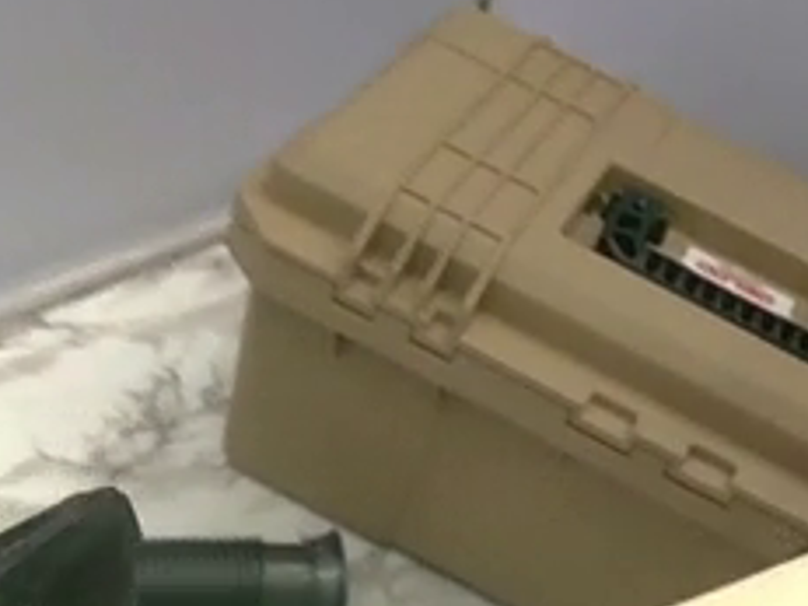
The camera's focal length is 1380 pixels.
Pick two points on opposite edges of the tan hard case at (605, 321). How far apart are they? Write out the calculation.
True span ≈ 27.8 cm
Edge pixels: (468, 586), (707, 126)
Span in the image = √((707 - 468)² + (586 - 126)²) = 518 px
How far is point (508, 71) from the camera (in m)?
0.722
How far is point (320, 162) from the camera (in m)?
0.616
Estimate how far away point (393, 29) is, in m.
0.945
